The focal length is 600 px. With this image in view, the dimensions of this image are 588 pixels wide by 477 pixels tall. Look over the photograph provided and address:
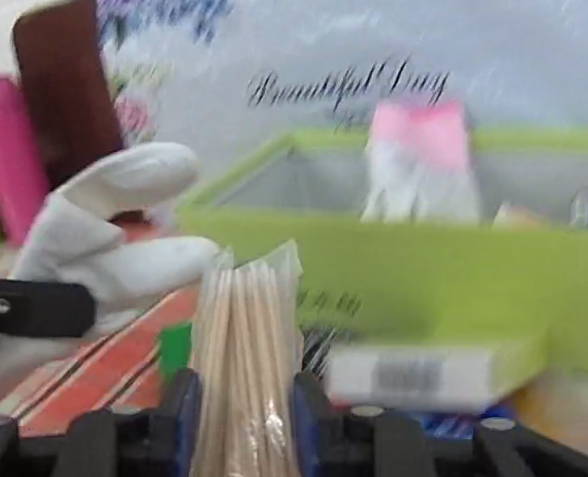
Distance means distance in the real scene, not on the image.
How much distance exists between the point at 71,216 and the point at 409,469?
6.76 inches

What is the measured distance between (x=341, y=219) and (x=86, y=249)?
0.498 feet

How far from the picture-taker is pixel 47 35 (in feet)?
1.97

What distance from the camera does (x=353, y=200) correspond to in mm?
502

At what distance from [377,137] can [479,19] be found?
0.376 feet

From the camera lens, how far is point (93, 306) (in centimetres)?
21.5

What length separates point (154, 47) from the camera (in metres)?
0.53

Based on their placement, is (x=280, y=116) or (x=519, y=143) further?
(x=280, y=116)

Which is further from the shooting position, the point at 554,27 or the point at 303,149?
the point at 303,149

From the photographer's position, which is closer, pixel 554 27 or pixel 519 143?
pixel 554 27

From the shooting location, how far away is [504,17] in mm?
387

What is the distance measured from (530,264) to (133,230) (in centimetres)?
44.1

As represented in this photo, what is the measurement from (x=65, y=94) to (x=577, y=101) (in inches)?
20.19

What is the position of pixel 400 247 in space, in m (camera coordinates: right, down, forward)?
(0.057, 0.005, 0.316)

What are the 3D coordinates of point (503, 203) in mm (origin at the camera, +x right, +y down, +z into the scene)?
(158, -26, 435)

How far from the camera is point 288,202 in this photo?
19.62 inches

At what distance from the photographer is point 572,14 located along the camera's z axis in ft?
1.19

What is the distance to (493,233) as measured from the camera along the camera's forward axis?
0.29 metres

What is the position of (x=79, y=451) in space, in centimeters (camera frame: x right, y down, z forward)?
(-3.0, 3.1, 7.8)

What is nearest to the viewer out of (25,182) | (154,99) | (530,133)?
(530,133)

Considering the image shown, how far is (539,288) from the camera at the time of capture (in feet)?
0.95

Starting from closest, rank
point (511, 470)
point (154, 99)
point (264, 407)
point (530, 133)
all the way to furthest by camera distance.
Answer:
1. point (511, 470)
2. point (264, 407)
3. point (530, 133)
4. point (154, 99)

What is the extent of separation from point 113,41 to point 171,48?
72mm
